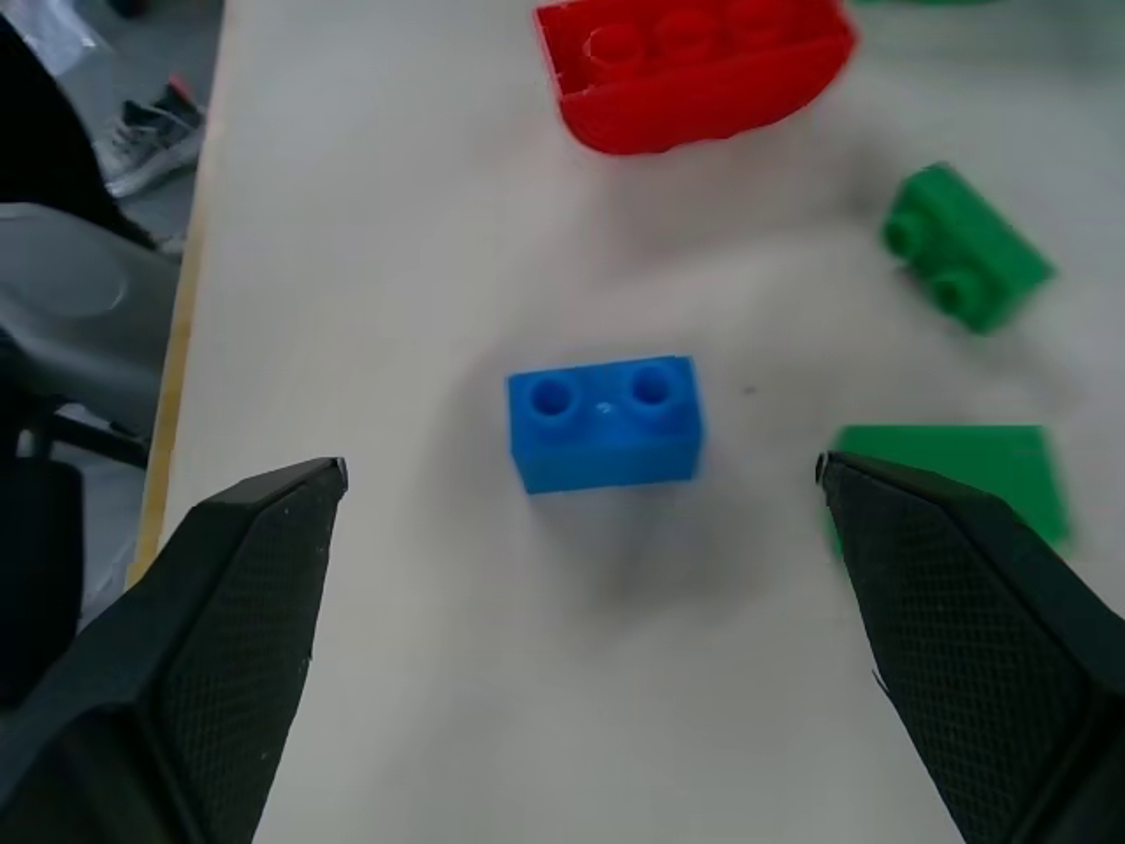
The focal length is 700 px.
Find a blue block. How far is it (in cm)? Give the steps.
Location: (605, 424)
Opposite edges: (511, 433), (700, 416)
Size in the image = √((700 − 511)² + (433 − 416)²) = 190 px
True size ≈ 3.0 cm
Distance = focal length × true size / size in the image = 700 × 3.0 / 190 = 11.1 cm
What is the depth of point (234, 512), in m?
0.072
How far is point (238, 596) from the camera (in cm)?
6.7
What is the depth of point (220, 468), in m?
0.140
